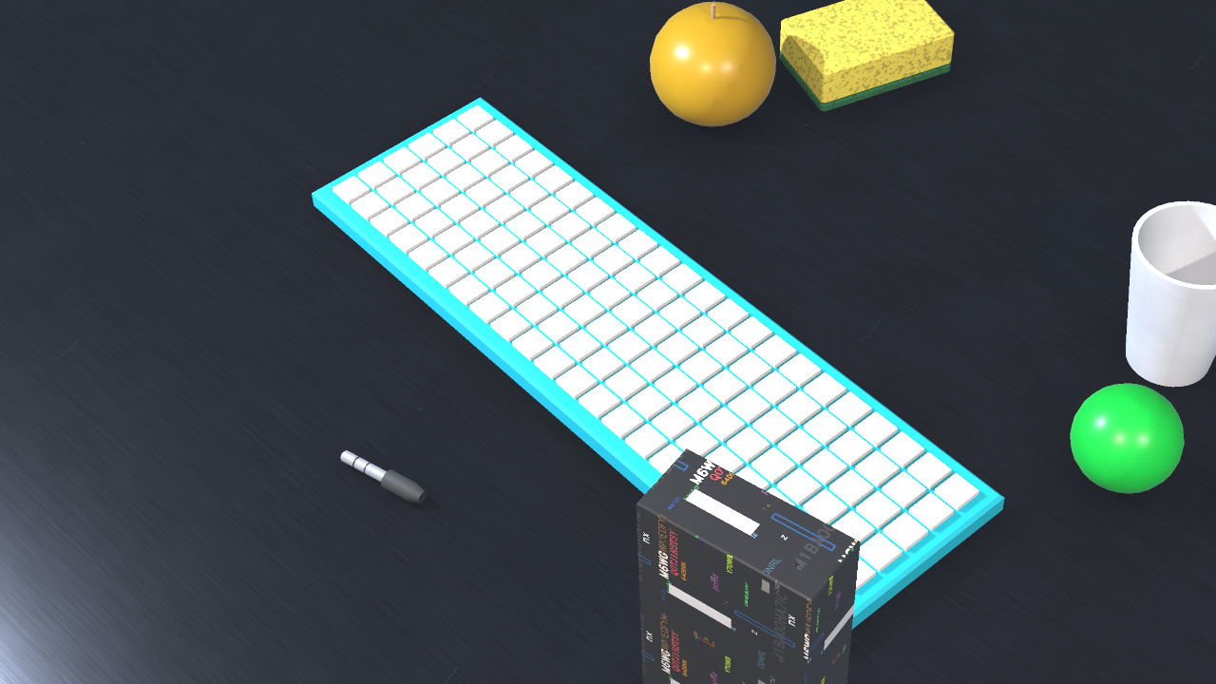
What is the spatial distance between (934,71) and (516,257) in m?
0.312

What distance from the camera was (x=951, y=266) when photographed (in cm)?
115.2

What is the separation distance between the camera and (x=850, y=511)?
3.320 ft

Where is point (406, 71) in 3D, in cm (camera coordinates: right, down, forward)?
(-13.1, -17.5, 128.9)

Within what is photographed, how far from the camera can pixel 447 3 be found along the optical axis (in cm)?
133.7

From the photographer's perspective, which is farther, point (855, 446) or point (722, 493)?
point (855, 446)

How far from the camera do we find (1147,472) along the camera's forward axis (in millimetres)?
1001

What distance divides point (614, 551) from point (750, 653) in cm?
20.5

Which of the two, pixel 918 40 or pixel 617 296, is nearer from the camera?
pixel 617 296

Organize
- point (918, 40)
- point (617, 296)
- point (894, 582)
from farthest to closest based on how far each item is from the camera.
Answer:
point (918, 40), point (617, 296), point (894, 582)

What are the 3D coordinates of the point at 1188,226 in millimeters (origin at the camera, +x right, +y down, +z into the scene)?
(311, -62, 1065)

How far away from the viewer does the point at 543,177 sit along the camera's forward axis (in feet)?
3.907

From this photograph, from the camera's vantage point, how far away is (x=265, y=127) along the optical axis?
49.46 inches

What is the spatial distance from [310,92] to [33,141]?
176mm

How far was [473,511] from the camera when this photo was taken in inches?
41.01

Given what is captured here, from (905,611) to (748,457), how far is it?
116 mm

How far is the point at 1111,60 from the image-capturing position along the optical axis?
1.273 metres
